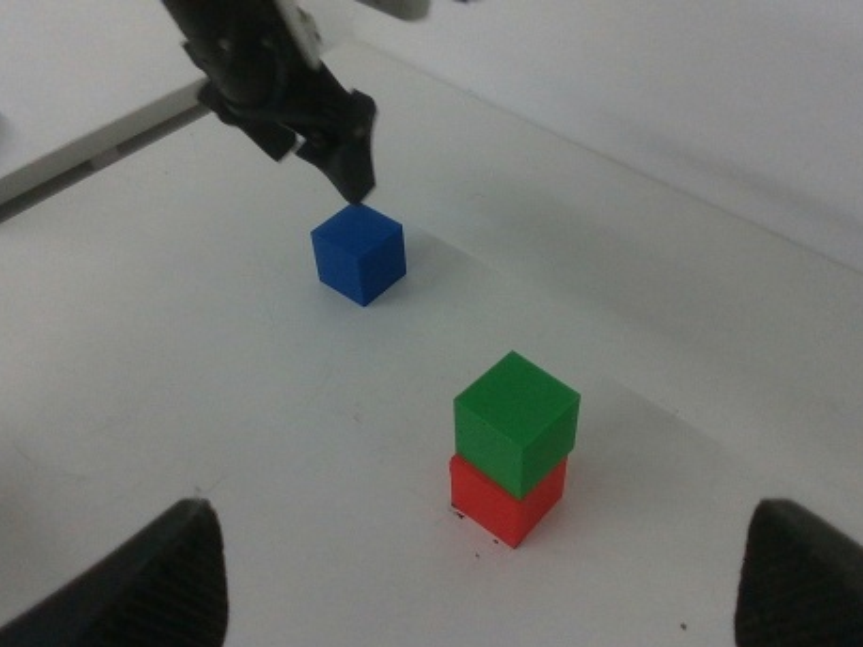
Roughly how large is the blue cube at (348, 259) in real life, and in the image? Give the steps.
True size ≈ 7.7 cm
Edge pixels: (322, 281), (397, 222)
Size in pixels = sqrt((397 - 322)^2 + (281 - 222)^2) = 95 px
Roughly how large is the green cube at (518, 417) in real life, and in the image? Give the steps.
True size ≈ 6.9 cm
Edge pixels: (478, 468), (552, 376)
Size in pixels = sqrt((552 - 478)^2 + (468 - 376)^2) = 118 px
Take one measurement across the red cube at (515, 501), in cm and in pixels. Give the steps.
True size ≈ 6.4 cm
Edge pixels: (452, 500), (556, 503)
Size in pixels = sqrt((556 - 452)^2 + (503 - 500)^2) = 104 px
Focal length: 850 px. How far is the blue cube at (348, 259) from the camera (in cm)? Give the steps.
Distance = focal length * true size / size in pixels = 850 * 7.7 / 95 = 68.9 cm
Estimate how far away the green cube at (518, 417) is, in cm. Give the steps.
Distance = focal length * true size / size in pixels = 850 * 6.9 / 118 = 49.7 cm
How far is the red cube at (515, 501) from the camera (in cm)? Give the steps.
Distance = focal length * true size / size in pixels = 850 * 6.4 / 104 = 52.3 cm
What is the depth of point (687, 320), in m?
0.64
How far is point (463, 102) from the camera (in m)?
0.83
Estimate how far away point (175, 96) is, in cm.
86.0
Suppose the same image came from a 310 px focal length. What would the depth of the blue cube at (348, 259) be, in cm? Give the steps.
Distance = focal length * true size / size in pixels = 310 * 7.7 / 95 = 25.1 cm
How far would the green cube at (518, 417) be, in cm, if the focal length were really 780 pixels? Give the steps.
Distance = focal length * true size / size in pixels = 780 * 6.9 / 118 = 45.6 cm
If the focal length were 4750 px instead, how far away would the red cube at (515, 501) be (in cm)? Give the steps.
Distance = focal length * true size / size in pixels = 4750 * 6.4 / 104 = 292.3 cm
